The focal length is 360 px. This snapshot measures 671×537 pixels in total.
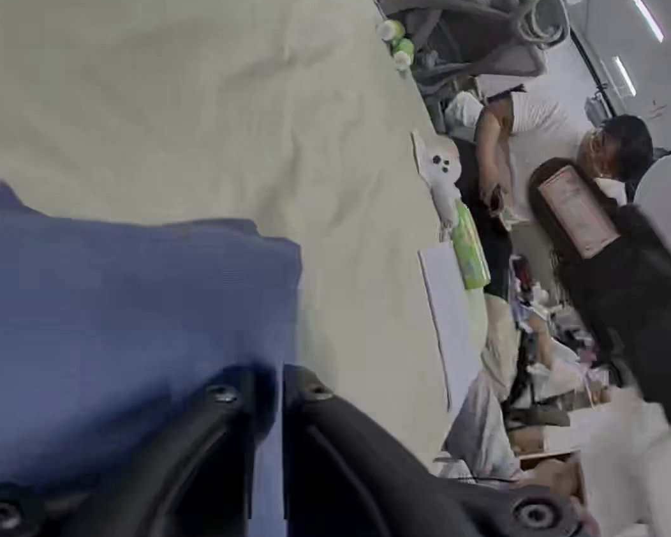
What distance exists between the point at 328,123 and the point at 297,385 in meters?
0.262

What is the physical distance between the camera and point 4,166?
0.275ft

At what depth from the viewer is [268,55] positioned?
0.812ft

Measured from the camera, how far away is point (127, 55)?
13.6 centimetres

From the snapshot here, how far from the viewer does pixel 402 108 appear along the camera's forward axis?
573mm

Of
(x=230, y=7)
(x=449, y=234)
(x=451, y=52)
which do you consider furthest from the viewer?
(x=451, y=52)

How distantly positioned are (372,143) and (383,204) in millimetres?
75

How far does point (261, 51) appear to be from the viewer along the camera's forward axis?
0.240 m

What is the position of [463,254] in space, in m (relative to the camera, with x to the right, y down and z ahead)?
(0.222, -0.019, 0.612)

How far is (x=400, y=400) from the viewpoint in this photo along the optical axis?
314 millimetres

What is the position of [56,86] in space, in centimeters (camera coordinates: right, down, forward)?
(-11.1, -7.1, 10.3)

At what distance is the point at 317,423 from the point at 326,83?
0.326m

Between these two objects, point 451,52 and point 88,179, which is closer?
point 88,179

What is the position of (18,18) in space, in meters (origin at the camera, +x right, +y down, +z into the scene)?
(-0.129, -0.101, 0.084)

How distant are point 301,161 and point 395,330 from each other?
17.3 cm

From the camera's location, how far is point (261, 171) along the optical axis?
21.2cm

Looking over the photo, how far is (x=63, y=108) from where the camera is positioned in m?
0.105

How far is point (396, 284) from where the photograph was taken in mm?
352

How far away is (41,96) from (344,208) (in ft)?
0.757

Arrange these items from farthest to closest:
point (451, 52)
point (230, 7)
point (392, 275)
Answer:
point (451, 52)
point (392, 275)
point (230, 7)

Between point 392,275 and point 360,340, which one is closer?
point 360,340

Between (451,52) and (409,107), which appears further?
(451,52)

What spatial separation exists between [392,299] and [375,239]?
0.058m
